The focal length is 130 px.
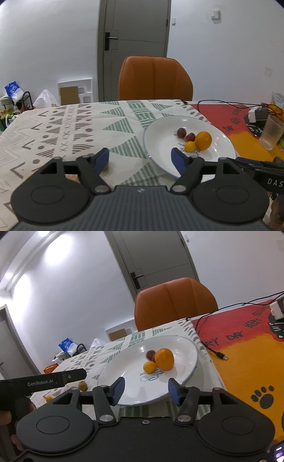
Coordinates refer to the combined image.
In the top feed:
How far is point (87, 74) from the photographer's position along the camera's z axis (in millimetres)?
1413

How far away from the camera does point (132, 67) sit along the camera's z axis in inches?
25.45

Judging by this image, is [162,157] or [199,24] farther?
[199,24]

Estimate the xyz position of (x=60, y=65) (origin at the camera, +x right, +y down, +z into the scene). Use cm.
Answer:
(-94.1, -62.3, 125.7)

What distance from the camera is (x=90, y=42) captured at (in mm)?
1242

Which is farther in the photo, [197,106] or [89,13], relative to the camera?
[89,13]

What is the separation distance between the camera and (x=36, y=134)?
272mm

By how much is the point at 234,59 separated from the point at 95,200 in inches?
38.83

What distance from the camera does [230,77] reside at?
28.83 inches

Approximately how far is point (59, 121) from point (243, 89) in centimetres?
96.1

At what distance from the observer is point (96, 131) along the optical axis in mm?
305

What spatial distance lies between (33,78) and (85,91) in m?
0.760

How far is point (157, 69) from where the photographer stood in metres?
0.733

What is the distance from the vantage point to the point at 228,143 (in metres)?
0.247

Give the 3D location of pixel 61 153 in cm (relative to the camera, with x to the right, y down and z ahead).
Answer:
(-16.0, 7.0, 22.8)

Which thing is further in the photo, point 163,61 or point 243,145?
point 163,61

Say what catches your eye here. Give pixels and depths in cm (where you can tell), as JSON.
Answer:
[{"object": "brownish-red fruit", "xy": [181, 132], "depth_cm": 29.8}, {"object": "small yellow fruit", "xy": [190, 146], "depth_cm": 24.8}, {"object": "small red fruit", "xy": [190, 136], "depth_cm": 26.8}, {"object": "orange chair", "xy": [154, 78], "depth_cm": 74.2}, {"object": "frosted cup", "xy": [271, 133]}, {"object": "small orange-brown fruit", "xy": [106, 167]}]

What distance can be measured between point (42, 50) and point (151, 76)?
1.389 meters
